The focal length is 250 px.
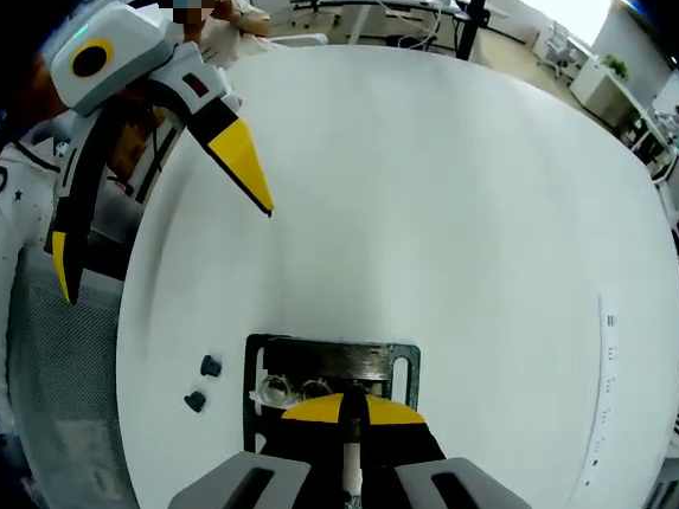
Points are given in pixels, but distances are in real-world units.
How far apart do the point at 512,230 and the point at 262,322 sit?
0.26 m

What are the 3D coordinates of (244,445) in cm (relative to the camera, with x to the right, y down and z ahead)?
(-8.1, 15.6, 15.3)

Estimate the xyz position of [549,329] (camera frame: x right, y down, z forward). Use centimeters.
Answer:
(20.7, 6.9, 17.6)

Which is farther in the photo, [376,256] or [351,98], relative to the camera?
[351,98]

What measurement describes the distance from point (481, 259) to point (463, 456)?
0.18 m

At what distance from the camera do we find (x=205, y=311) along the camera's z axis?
0.20 m

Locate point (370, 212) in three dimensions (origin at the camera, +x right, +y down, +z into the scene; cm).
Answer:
(2.8, -3.8, 22.4)

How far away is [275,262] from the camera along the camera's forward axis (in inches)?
8.34

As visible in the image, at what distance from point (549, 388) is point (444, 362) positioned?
0.13m

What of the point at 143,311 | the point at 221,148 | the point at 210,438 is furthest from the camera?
the point at 143,311

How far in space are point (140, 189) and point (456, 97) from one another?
5.119 ft

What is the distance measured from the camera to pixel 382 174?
0.784ft

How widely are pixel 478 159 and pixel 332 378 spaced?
0.27m

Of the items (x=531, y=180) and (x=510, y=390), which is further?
(x=531, y=180)

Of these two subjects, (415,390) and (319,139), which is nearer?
(415,390)

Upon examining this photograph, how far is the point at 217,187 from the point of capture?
0.25 metres

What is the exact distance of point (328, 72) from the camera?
318mm

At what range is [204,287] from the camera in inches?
8.16

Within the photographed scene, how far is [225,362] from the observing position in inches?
7.19

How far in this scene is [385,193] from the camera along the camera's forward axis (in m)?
0.23

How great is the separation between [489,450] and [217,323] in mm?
271

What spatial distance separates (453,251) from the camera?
20.8 centimetres

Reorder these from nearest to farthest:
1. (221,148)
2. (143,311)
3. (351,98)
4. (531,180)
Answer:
(221,148) → (143,311) → (531,180) → (351,98)
